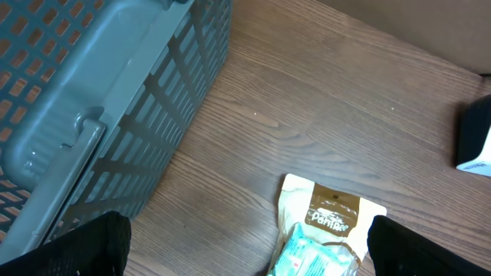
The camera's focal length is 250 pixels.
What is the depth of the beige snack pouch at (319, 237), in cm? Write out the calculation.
True size ~ 12.8 cm
Edge pixels: (278, 224), (365, 252)
Apparent size = sqrt((365 - 278)**2 + (252 - 224)**2) = 91 px
Distance = focal length * true size / apparent size = 250 * 12.8 / 91 = 35.2 cm
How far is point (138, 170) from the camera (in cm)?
28.6
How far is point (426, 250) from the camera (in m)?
0.067
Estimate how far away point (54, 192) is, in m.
0.159
